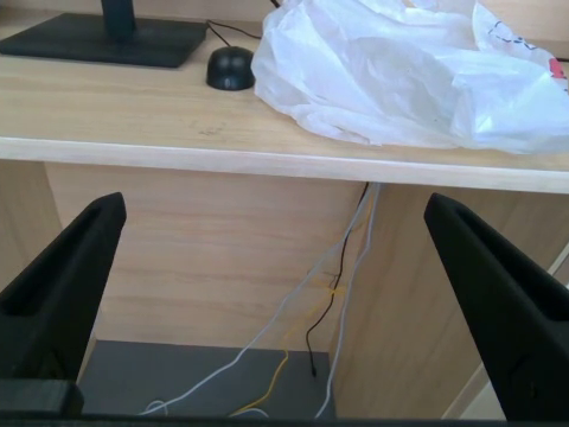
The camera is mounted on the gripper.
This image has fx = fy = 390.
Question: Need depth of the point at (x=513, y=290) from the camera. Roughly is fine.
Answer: About 9 cm from the camera.

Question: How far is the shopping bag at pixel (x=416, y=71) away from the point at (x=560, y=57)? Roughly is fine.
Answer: It comes to 52 cm.

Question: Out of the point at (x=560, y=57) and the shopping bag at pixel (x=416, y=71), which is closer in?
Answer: The shopping bag at pixel (x=416, y=71), by the look of it.

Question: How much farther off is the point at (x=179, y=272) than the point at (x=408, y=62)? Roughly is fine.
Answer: Approximately 71 cm.

